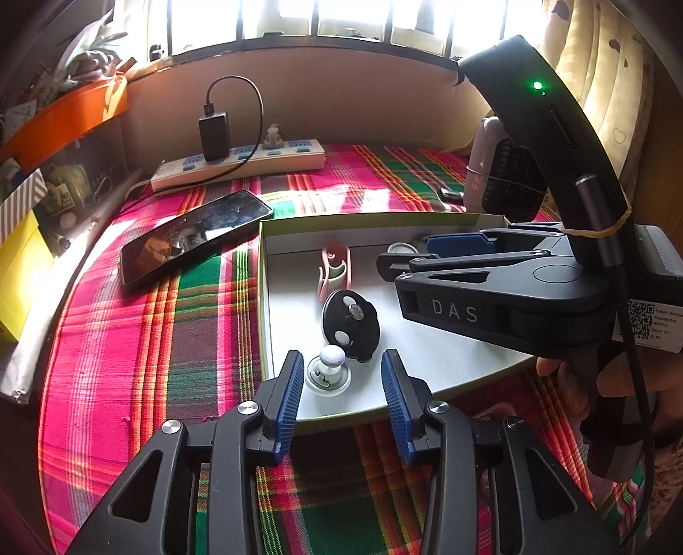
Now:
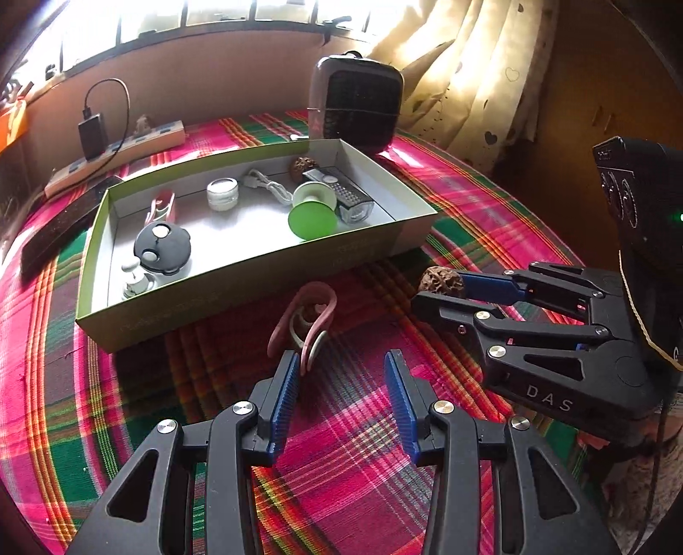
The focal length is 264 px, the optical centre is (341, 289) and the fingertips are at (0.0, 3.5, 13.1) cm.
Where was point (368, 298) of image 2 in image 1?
[529, 403]
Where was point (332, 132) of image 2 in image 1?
[489, 200]
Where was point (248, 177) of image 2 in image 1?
[420, 243]
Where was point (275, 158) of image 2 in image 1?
[446, 226]
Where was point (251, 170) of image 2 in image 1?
[424, 237]
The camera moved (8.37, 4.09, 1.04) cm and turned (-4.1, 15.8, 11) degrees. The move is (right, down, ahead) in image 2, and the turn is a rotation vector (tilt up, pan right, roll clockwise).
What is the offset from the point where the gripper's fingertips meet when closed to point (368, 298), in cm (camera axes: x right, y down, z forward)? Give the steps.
Match in image 1: (529, 403)
Lens distortion: too large to triangulate
Depth ≈ 16.6 cm
Right of the camera = (x - centre x) × depth / focal length = (368 - 341) × 16.6 / 264 = 1.7 cm
Down from the camera = (y - centre y) × depth / focal length = (298 - 289) × 16.6 / 264 = 0.6 cm
Offset = (right, down, depth) - fingertips = (1.7, 0.6, 16.6) - (0.0, 3.5, 13.1) = (1.7, -2.9, 3.5) cm
Would closing now pinch that exact spot? no
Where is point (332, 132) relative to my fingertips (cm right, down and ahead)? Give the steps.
Match in image 1: (489, 200)
Lens distortion: too large to triangulate
Depth ≈ 27.6 cm
Right of the camera ≈ -1.1 cm
Down from the camera ≈ -19.0 cm
Offset = (right, down, depth) - fingertips = (-1.1, -19.0, 27.6) - (0.0, 3.5, 13.1) = (-1.1, -22.5, 14.5) cm
Would closing now pinch that exact spot? no
